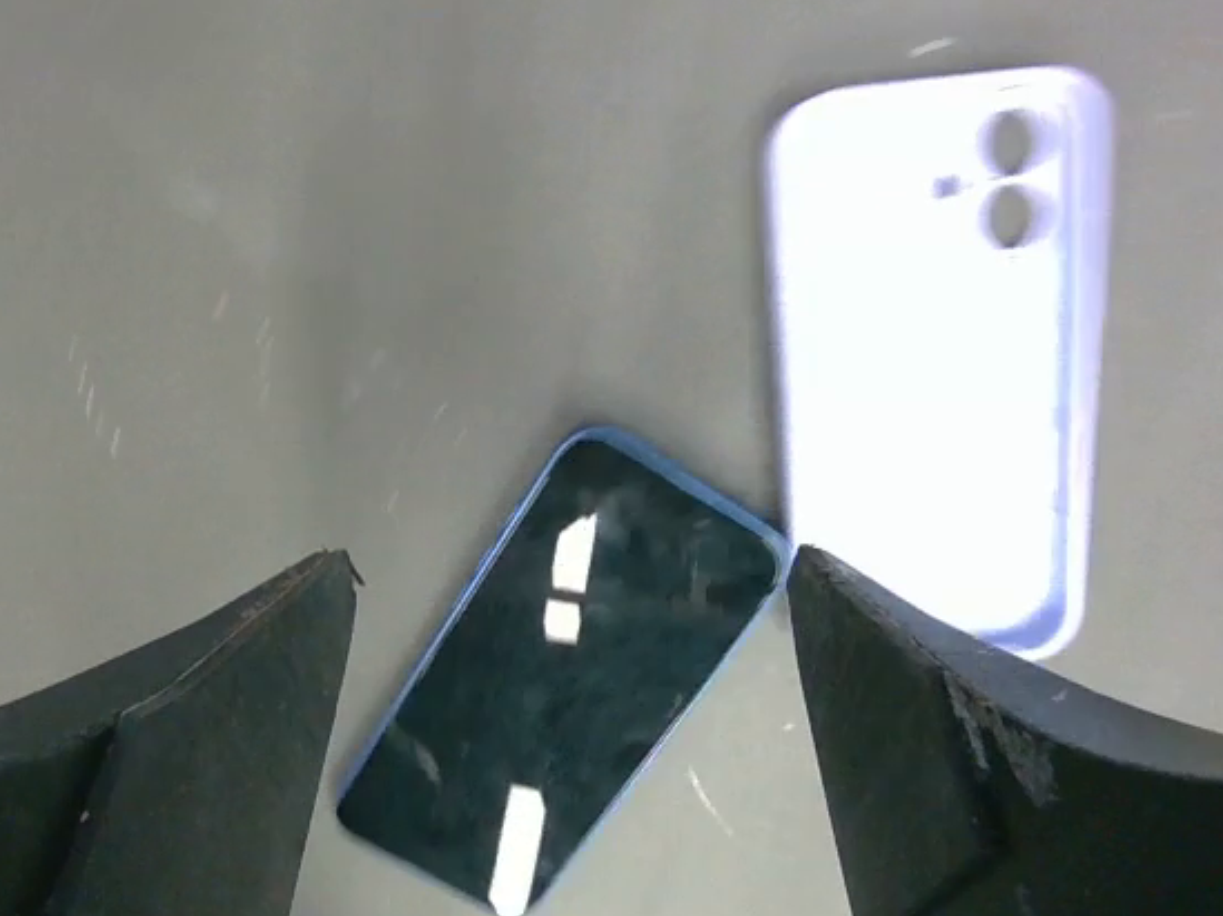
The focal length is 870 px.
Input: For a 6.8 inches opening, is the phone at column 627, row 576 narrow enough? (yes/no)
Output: Yes.
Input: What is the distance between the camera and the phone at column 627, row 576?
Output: 9.5 inches.
